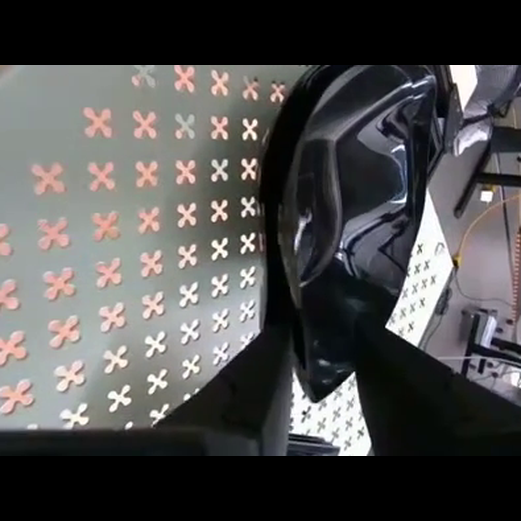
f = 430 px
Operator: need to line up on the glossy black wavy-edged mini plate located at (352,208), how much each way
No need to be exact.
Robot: 1 centimetre to the right, then 3 centimetres up
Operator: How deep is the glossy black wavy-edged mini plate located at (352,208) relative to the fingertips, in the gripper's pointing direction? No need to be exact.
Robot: 2 centimetres
